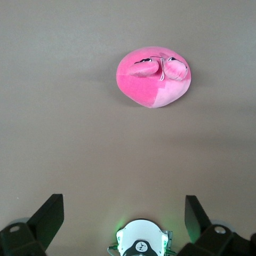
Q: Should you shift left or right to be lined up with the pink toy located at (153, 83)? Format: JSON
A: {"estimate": "right"}
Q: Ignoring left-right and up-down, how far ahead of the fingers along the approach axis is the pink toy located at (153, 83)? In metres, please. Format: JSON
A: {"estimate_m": 0.298}
